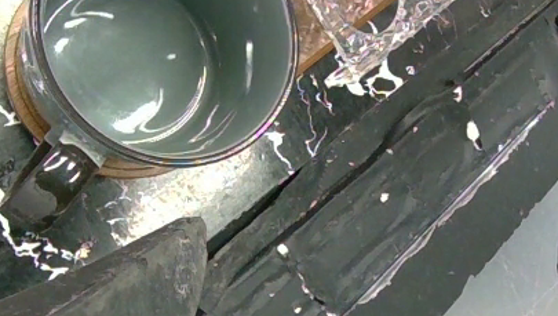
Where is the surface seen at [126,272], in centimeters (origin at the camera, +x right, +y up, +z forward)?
(-2.6, -2.0, 11.1)

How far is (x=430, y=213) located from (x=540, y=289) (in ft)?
0.426

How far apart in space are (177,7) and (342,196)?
0.157 metres

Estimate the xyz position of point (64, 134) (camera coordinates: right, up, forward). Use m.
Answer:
(-0.067, 0.007, 0.205)

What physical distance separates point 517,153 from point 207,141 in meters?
0.289

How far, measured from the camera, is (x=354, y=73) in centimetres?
25.4

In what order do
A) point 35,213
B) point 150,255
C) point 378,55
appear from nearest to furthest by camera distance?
point 150,255 < point 35,213 < point 378,55

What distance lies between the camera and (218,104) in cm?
27.6

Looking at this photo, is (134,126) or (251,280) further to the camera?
(251,280)

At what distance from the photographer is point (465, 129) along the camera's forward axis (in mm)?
416

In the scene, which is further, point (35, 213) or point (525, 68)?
point (525, 68)

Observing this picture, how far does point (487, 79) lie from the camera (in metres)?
0.428

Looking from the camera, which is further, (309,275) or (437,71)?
(437,71)

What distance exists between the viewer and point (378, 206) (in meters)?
0.384

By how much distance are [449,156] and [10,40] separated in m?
0.272

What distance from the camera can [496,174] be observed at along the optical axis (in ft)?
1.397

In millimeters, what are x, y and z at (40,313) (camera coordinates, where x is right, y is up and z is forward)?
(-33, -22, 92)

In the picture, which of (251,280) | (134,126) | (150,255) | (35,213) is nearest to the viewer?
(150,255)

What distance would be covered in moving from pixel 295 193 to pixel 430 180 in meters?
0.102

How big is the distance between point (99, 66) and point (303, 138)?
125 mm

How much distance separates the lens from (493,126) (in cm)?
42.8

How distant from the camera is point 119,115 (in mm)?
286

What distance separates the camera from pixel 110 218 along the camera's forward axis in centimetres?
31.3
